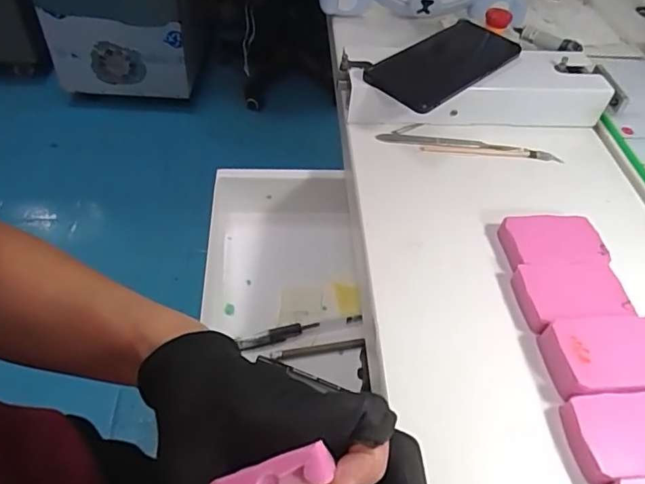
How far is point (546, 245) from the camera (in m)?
0.380
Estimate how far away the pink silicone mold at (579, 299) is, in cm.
35.5
